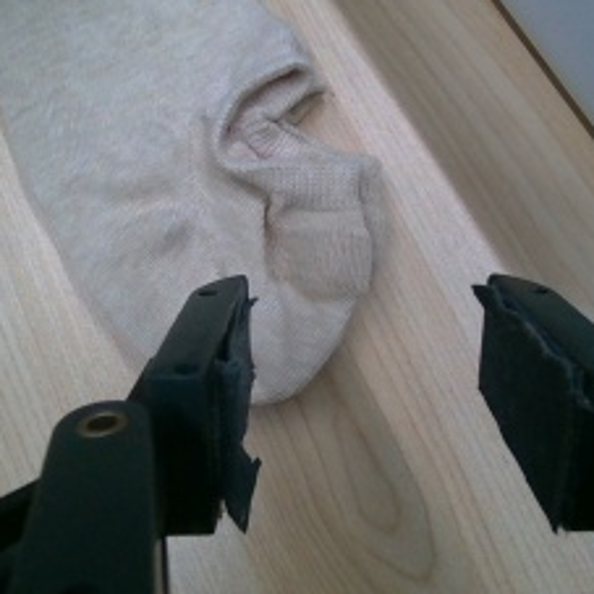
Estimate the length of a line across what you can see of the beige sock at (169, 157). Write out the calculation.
Actual size ≈ 8.8 cm
Opposite edges: (45, 222), (317, 81)
Size in pixels = √((317 - 45)² + (222 - 81)²) = 306 px
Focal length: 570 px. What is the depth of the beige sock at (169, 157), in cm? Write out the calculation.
Depth = focal length × actual size / size in pixels = 570 × 8.8 / 306 = 16.4 cm
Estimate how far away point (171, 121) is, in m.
0.17
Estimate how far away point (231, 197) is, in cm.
16.1
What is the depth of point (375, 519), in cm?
14.0
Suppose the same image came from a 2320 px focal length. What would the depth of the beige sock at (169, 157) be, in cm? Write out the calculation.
Depth = focal length × actual size / size in pixels = 2320 × 8.8 / 306 = 66.7 cm
